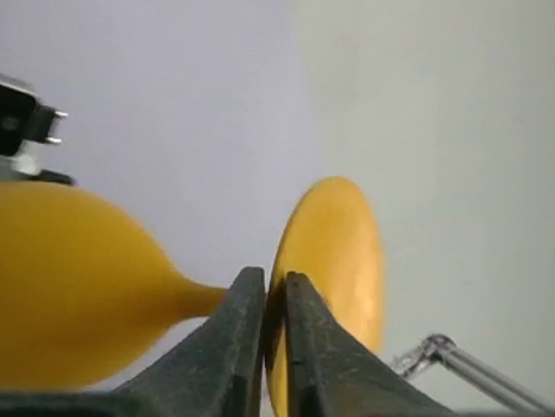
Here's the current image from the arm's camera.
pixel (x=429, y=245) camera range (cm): 115.4
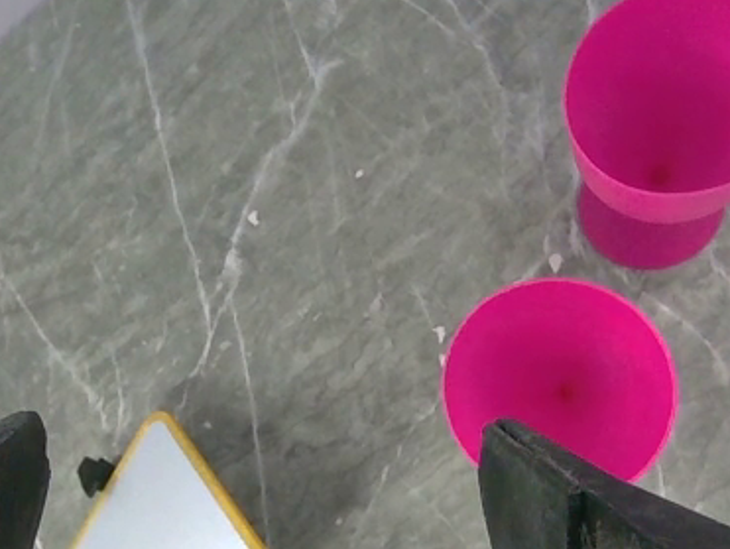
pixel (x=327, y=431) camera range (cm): 47.6
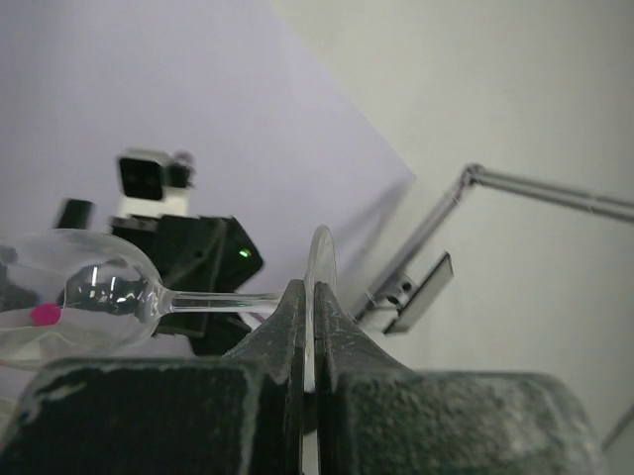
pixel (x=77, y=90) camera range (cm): 62.8
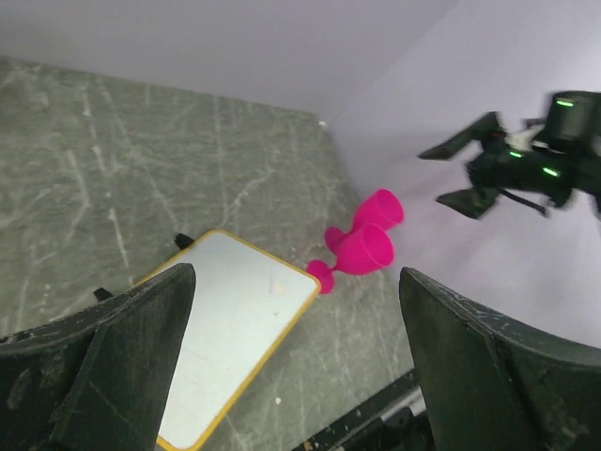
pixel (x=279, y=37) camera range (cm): 71.9
